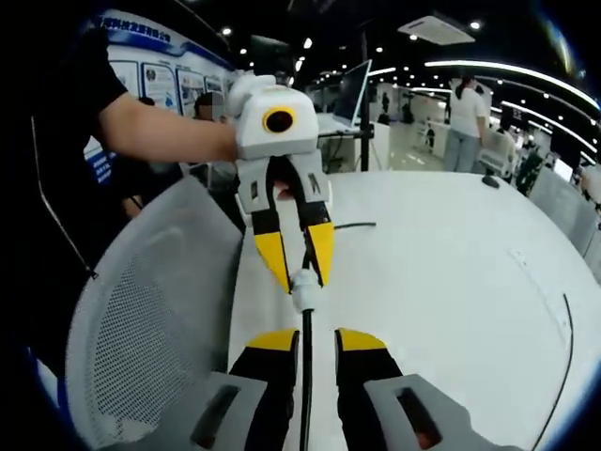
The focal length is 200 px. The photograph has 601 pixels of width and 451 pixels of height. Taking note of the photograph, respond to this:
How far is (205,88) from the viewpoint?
2.426 m

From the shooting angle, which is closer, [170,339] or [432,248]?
[170,339]

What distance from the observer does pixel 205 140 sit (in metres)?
0.235

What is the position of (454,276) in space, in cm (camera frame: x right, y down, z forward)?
(24.8, 7.2, 26.4)

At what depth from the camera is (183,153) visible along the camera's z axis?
23.4cm

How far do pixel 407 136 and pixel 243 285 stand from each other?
203.55 inches

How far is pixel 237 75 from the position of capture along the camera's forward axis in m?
3.518

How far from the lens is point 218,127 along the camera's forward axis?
0.240 metres

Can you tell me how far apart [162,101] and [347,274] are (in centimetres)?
265.2

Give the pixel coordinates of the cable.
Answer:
(307, 377)

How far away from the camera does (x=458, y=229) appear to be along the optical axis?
360mm

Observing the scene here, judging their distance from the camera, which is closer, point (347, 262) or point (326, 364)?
point (326, 364)

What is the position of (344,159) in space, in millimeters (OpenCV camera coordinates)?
(443, -912, 2292)

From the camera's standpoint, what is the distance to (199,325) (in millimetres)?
214

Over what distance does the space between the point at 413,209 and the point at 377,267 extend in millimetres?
223

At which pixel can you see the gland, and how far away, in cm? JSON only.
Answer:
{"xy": [302, 283], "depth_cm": 14.1}

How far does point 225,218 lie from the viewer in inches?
14.78

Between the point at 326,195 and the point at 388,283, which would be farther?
the point at 388,283

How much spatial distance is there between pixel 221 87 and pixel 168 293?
4.553 metres
